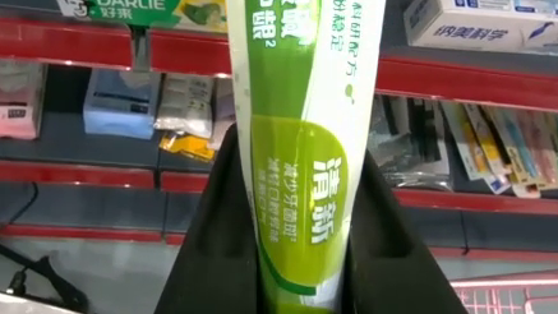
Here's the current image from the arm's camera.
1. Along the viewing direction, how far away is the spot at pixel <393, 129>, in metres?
0.791 metres.
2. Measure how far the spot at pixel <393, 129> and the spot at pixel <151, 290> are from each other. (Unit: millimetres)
768 millimetres.
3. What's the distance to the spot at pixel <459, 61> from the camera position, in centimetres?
39.5 centimetres.
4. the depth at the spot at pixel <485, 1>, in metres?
0.358 metres.
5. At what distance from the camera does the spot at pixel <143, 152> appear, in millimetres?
726 millimetres.
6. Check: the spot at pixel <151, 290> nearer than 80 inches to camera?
Yes.
